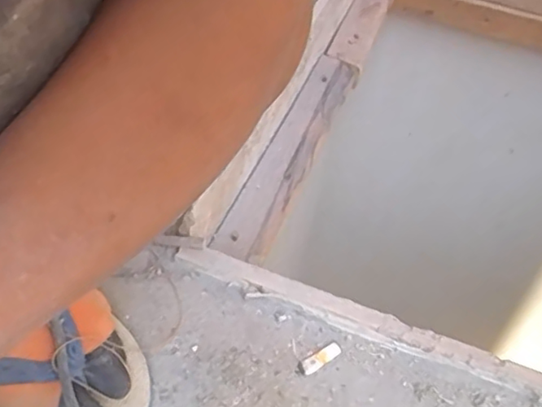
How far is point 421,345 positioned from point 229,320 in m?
0.158

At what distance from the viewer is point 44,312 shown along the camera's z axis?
0.196m

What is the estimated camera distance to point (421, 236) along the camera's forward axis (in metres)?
1.605

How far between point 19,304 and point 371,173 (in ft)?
4.579

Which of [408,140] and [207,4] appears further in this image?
[408,140]

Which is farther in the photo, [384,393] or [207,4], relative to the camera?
[384,393]

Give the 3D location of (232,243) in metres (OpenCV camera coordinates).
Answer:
(-0.040, 0.042, 0.597)

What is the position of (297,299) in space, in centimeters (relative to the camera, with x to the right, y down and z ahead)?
(2.2, 8.1, 48.4)

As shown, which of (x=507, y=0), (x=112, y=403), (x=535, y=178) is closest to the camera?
(x=112, y=403)

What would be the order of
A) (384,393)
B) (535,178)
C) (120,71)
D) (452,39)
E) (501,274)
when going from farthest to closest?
(501,274), (535,178), (452,39), (384,393), (120,71)

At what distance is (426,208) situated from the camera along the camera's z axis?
154.8cm

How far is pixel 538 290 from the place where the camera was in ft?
4.900

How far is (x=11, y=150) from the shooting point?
7.28 inches

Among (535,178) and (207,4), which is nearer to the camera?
(207,4)

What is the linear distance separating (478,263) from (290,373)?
122.6cm

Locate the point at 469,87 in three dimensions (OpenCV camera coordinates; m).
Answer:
(0.417, -0.244, 1.211)

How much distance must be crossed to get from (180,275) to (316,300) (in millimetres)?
120

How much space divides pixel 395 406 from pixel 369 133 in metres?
1.050

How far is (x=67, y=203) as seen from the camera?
0.186 meters

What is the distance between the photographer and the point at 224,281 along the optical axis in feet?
1.631

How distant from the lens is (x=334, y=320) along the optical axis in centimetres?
47.9

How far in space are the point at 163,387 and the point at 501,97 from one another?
40.38 inches

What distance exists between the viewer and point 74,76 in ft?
0.598
